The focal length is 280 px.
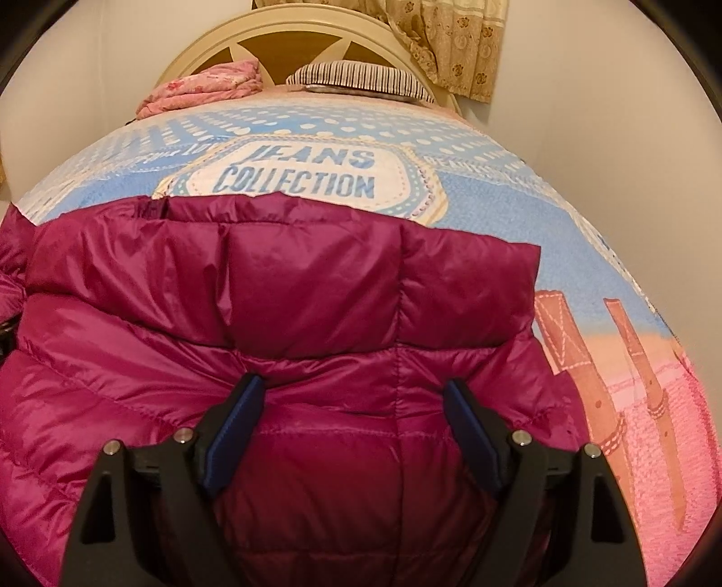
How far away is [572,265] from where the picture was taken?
8.55 inches

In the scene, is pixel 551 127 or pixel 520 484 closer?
pixel 520 484

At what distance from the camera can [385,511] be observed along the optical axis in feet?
0.253

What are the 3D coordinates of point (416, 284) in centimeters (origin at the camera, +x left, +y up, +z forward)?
(-2.6, 1.0, 11.1)

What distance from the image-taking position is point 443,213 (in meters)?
0.240

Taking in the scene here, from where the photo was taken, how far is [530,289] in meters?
0.116

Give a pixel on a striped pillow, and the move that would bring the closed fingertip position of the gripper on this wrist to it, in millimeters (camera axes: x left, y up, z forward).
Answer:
[361,76], offset (-36, 995, 719)

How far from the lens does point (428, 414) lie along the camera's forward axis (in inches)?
4.42

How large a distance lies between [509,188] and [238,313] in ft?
1.291

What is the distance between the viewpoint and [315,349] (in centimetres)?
11.4

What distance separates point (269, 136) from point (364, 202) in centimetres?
25.0

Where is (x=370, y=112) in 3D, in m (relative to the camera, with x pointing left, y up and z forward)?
(-0.047, 0.512, 0.589)

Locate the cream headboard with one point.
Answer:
[217, 41]

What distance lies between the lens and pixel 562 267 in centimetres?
21.0

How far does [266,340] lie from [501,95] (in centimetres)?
176.7

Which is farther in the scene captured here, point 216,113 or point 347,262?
point 216,113

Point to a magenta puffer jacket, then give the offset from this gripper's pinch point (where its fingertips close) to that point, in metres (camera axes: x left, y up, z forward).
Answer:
[135,384], offset (0.101, 0.001, -0.035)

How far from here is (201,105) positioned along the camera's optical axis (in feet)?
2.258

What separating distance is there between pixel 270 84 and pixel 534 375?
1619mm

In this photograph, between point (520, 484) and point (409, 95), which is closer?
point (520, 484)
